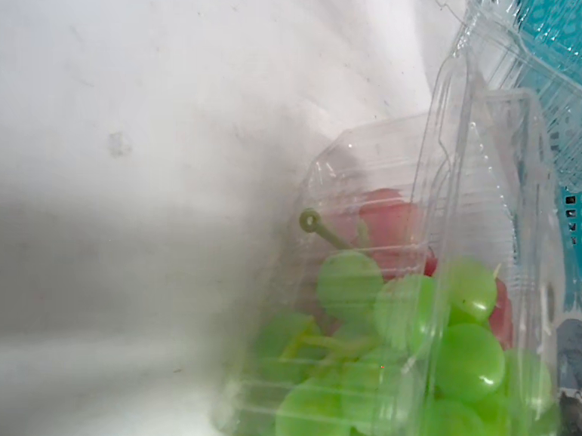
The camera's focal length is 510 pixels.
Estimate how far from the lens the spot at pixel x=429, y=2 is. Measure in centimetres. 26.6 centimetres
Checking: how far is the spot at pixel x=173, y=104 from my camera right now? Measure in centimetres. 12.5 centimetres
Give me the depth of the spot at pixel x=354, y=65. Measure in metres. 0.195 metres
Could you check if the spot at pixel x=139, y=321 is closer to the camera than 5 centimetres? no
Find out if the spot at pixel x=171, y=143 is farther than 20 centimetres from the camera no
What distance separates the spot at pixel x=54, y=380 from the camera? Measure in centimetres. 10.3 centimetres
